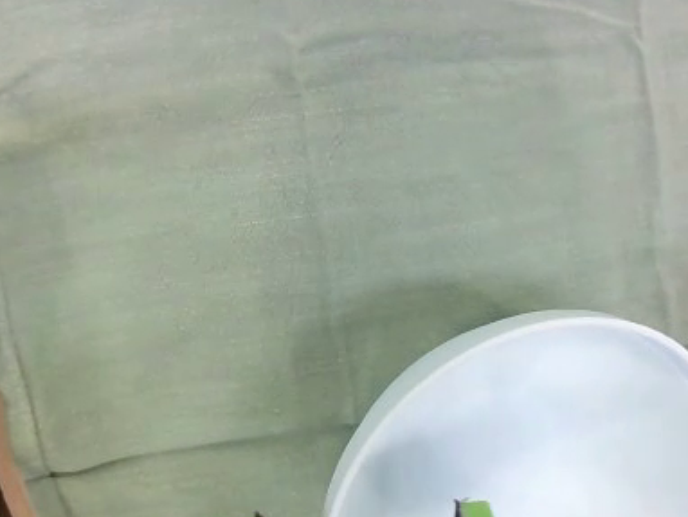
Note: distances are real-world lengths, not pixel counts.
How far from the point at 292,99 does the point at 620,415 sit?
123 mm

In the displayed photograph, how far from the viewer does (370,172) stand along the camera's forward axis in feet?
0.605

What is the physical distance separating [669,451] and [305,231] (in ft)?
0.390

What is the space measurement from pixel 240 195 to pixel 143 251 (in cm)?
3.1

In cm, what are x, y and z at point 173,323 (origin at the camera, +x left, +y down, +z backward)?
(4.8, 1.8, -17.8)

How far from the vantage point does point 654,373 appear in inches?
6.11

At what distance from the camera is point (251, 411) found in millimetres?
187

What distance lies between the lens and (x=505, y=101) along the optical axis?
7.48 inches

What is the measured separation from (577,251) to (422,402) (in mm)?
78

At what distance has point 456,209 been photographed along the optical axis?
19.1 cm

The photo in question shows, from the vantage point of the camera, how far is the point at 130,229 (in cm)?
17.2

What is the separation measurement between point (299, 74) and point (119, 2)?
5.3 cm

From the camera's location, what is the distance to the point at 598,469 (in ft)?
0.537

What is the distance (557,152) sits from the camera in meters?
0.196

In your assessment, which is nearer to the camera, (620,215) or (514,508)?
(514,508)

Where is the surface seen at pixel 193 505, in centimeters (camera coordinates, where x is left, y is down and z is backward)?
(4.6, 7.5, -18.7)

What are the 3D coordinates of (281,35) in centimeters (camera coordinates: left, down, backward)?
(1.7, -6.2, -17.3)

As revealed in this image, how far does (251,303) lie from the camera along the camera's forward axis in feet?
0.599

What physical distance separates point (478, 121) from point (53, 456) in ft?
0.530

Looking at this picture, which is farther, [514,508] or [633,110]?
[633,110]
